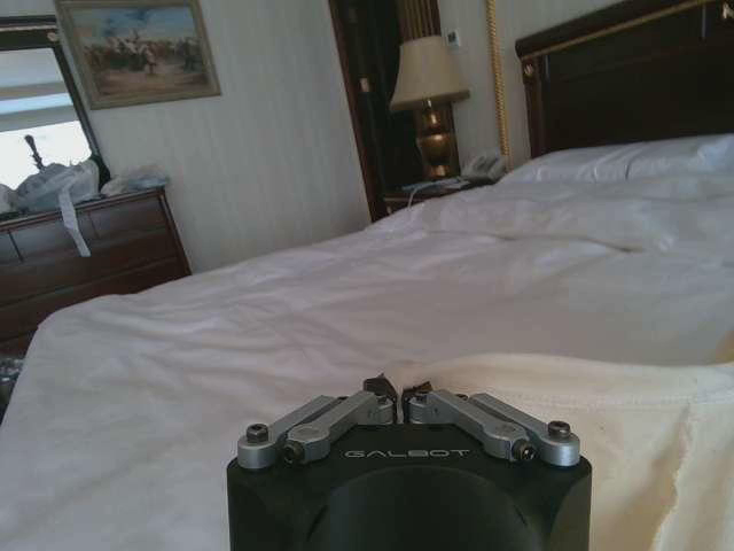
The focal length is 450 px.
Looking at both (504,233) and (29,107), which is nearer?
(504,233)

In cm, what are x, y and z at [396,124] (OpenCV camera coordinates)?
(21.1, -124.6, 357.1)

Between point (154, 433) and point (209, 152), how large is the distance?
9.700ft

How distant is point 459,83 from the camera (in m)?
2.328

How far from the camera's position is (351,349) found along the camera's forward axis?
0.657 metres

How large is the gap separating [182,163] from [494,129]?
2.055 m

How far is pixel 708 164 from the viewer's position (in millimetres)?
1327

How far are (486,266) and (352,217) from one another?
2978 millimetres

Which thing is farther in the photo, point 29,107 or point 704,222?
point 29,107

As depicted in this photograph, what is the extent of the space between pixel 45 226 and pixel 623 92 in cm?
278.3

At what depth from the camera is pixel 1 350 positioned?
231.4cm

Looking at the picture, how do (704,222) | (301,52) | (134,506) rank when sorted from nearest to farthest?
(134,506) < (704,222) < (301,52)

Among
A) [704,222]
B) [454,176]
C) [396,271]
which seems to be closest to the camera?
[704,222]

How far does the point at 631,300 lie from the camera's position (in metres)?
0.639

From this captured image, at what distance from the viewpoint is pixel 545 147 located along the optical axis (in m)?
2.138

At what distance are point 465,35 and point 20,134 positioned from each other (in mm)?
2562

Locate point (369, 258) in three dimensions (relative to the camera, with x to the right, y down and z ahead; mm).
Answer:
(1, -60, 1176)

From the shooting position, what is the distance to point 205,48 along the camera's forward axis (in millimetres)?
3018

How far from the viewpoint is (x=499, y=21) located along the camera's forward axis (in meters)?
2.195

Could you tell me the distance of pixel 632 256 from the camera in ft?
2.566

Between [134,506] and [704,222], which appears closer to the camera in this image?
[134,506]

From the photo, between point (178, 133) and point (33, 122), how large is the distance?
0.792m

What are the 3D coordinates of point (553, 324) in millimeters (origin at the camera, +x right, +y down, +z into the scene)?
(252, 58, 618)
